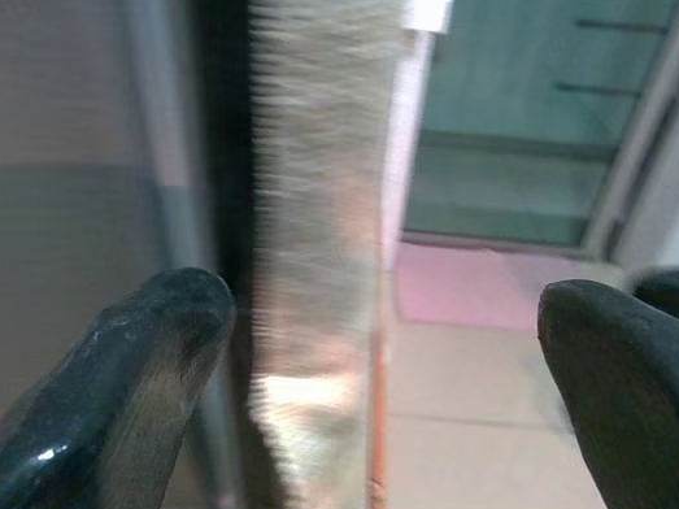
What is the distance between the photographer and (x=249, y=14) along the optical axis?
87 millimetres

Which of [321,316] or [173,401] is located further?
[321,316]

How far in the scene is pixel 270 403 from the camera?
4.70 inches

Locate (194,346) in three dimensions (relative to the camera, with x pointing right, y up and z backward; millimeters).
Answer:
(-24, -16, -88)

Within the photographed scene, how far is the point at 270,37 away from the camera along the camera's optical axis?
0.09 metres

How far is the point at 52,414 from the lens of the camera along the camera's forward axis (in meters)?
0.06

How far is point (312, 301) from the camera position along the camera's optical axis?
110 millimetres

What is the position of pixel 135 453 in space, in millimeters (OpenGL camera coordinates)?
(-26, -26, -67)

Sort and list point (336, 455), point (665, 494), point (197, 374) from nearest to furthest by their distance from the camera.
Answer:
point (665, 494) → point (197, 374) → point (336, 455)

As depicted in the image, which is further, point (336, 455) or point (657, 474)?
point (336, 455)

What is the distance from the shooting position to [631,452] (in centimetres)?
7.3

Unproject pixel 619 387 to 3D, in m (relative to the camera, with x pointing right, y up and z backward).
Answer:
(0.040, -0.019, -0.074)

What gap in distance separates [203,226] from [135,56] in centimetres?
3.2

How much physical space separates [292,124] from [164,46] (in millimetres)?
30

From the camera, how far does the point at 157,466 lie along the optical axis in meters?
0.07

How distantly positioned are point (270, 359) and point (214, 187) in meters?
0.04

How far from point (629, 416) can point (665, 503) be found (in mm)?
11

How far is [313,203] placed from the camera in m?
0.09

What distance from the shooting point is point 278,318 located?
0.361ft

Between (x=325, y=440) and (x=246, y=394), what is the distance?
24 mm

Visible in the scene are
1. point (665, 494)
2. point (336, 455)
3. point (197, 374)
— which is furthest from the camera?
point (336, 455)
